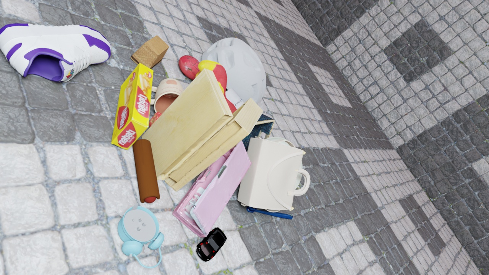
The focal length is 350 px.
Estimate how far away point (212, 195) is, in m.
0.77
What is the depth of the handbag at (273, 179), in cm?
94.7
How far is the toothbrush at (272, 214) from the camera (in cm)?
100.5
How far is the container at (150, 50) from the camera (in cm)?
101.8
